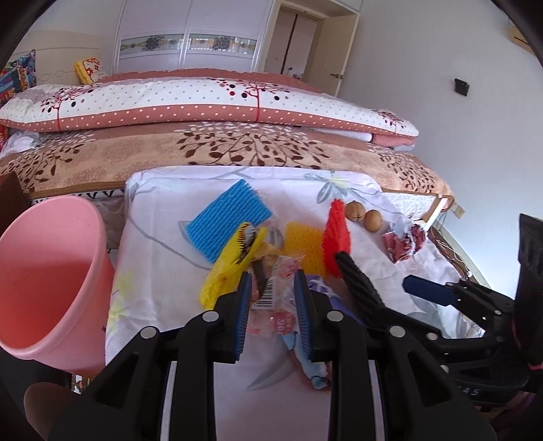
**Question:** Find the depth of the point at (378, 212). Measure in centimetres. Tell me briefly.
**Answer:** The point at (378, 212) sits about 31.6 cm away.

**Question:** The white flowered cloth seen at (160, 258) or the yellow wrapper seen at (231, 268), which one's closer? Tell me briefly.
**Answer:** Going with the yellow wrapper.

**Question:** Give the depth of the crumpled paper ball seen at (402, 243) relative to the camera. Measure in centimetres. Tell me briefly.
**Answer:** 27.2 cm.

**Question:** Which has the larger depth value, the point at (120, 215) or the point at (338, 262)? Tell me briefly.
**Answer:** The point at (120, 215) is farther.

